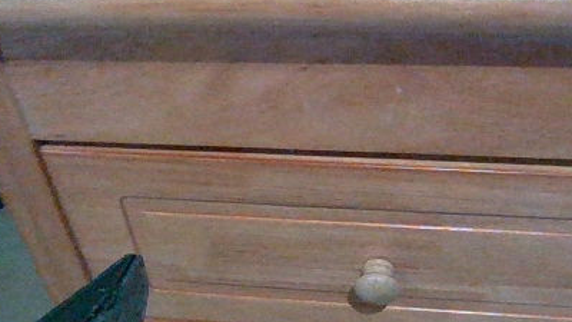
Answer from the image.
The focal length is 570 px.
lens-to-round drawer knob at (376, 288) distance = 33.7 centimetres
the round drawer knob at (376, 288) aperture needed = 2.4 centimetres
